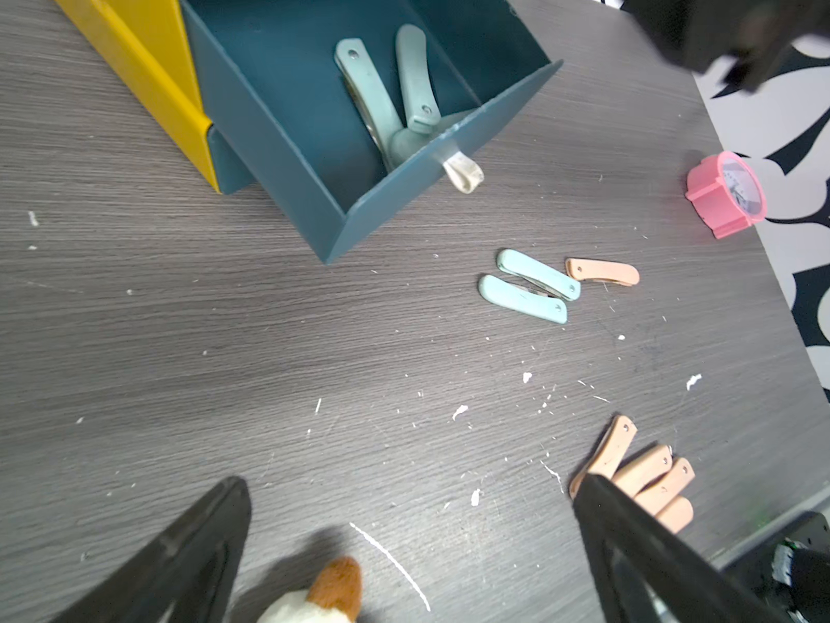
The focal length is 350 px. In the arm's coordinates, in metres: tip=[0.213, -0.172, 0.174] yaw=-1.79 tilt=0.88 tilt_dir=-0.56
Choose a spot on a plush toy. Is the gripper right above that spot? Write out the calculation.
Plush toy: at (330, 602)
Spot straight below the gripper: (317, 460)
Offset right in the image ≈ 0.007 m
Offset up in the image ≈ -0.065 m
Image right, in the arm's axes = (cos(yaw), sin(yaw)) = (cos(-1.79), sin(-1.79)) = (-0.217, -0.976)
Image up, in the arm's axes = (-sin(yaw), cos(yaw)) = (0.976, -0.217)
Move = offset right × image right + offset up × image up = 0.007 × (-0.217, -0.976) + (-0.065) × (0.976, -0.217) = (-0.065, 0.007) m
Goal = tip + move = (0.213, -0.172) + (-0.065, 0.007) = (0.148, -0.165) m
Length of the move = √((-0.065)² + 0.007²) = 0.065 m
Lined up (within 0.02 m)? 0.065 ≥ 0.02, so no
